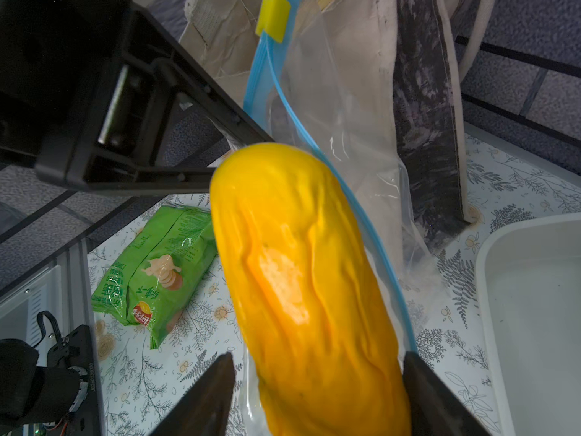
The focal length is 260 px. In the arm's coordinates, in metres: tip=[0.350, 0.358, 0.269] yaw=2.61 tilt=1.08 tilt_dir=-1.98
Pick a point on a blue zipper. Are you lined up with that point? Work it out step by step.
Blue zipper: at (253, 84)
Where the gripper would land, going straight down: (315, 367)
Error right in the picture ≈ -0.017 m
Error up in the picture ≈ 0.102 m
Picture right, in the arm's axes = (cos(yaw), sin(yaw)) = (cos(2.61), sin(2.61)) = (-0.862, 0.507)
Picture up, in the arm's axes = (-sin(yaw), cos(yaw)) = (-0.507, -0.862)
Move = error right × picture right + error up × picture up = -0.017 × (-0.862, 0.507) + 0.102 × (-0.507, -0.862) = (-0.037, -0.097) m
Goal = tip + move = (0.350, 0.358) + (-0.037, -0.097) = (0.313, 0.261) m
Distance to move = √((-0.037)² + (-0.097)²) = 0.104 m
Lined up (within 0.02 m)? 0.104 ≥ 0.02, so no
